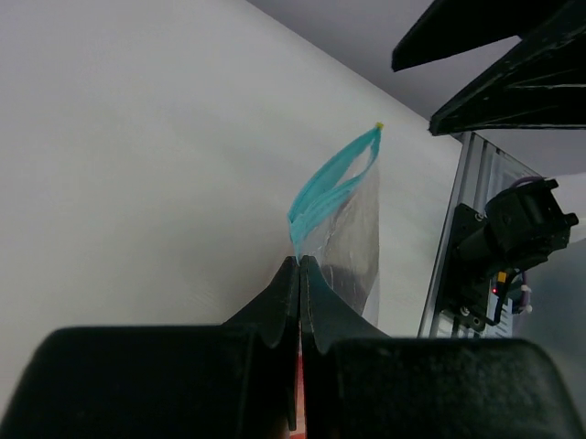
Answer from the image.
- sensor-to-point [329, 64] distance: 64.1 centimetres
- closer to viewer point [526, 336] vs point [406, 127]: Point [526, 336]
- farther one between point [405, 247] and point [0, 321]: Point [405, 247]
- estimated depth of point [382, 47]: 65.1 centimetres
